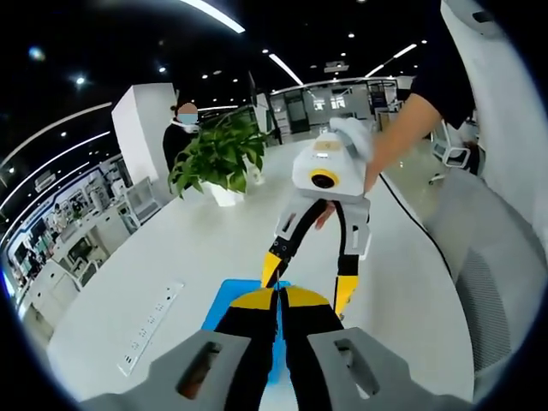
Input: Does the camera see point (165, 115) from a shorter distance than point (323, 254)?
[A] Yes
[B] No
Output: B
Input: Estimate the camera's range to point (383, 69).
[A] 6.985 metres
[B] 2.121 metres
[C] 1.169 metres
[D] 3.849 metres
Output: D
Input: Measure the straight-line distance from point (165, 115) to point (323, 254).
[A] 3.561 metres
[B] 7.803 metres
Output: A
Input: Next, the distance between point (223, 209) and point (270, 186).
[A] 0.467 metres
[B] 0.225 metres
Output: B
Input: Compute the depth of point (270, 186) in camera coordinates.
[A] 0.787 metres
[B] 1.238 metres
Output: A
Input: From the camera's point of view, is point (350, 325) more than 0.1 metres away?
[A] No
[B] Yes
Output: B
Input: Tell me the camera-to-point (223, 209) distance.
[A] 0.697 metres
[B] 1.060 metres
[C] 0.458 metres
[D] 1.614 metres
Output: A
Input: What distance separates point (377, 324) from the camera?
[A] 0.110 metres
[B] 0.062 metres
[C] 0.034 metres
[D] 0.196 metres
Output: D
